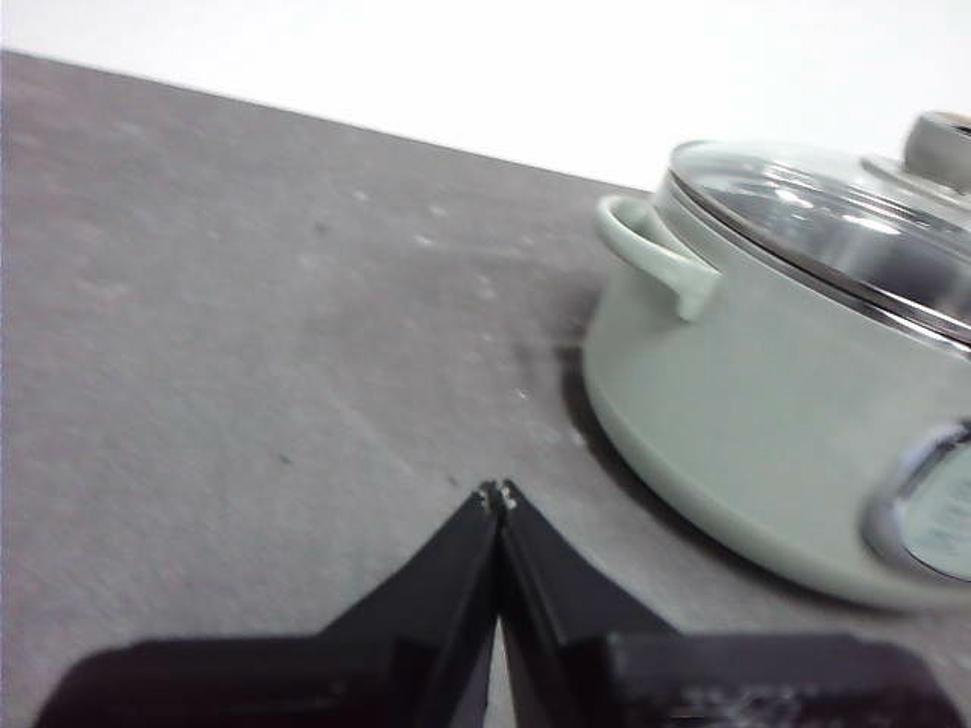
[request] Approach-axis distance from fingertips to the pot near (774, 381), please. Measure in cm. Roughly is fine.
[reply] 14 centimetres.
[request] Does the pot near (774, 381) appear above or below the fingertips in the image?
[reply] Above.
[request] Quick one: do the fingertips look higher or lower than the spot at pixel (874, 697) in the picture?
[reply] Higher.
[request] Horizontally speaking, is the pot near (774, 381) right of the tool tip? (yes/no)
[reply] Yes.
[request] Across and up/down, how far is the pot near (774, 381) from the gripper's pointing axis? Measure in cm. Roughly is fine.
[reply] Right 11 centimetres, down 3 centimetres.
